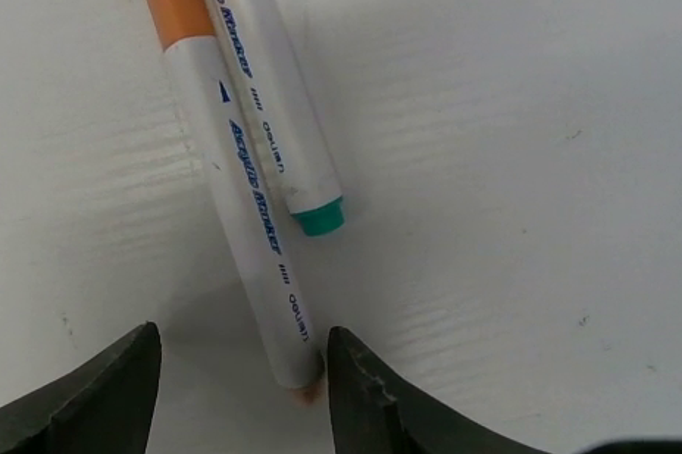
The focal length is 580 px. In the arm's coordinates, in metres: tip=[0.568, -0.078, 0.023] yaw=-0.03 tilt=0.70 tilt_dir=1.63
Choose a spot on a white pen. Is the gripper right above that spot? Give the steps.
White pen: pixel (196, 62)
Spot straight below the gripper: (244, 334)
Gap right in the image ≈ -0.010 m
Gap up in the image ≈ 0.068 m
Image right, in the arm's axes = (cos(yaw), sin(yaw)) = (cos(-0.03), sin(-0.03)) = (1.000, -0.030)
Image up, in the arm's axes = (-sin(yaw), cos(yaw)) = (0.030, 1.000)
Move = gap right · image right + gap up · image up = -0.010 · (1.000, -0.030) + 0.068 · (0.030, 1.000) = (-0.008, 0.068) m
New position = tip + move = (0.568, -0.078) + (-0.008, 0.068) = (0.560, -0.010) m
Distance to move = √((-0.008)² + 0.068²) = 0.068 m
Lined up (within 0.02 m)? 0.068 ≥ 0.02, so no
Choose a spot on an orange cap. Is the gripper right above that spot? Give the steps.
Orange cap: pixel (175, 25)
Spot straight below the gripper: (244, 334)
Gap right in the image ≈ -0.015 m
Gap up in the image ≈ 0.076 m
Image right, in the arm's axes = (cos(yaw), sin(yaw)) = (cos(-0.03), sin(-0.03)) = (1.000, -0.030)
Image up, in the arm's axes = (-sin(yaw), cos(yaw)) = (0.030, 1.000)
Move = gap right · image right + gap up · image up = -0.015 · (1.000, -0.030) + 0.076 · (0.030, 1.000) = (-0.013, 0.076) m
New position = tip + move = (0.568, -0.078) + (-0.013, 0.076) = (0.555, -0.002) m
Distance to move = √((-0.013)² + 0.076²) = 0.077 m
Lined up (within 0.02 m)? 0.077 ≥ 0.02, so no
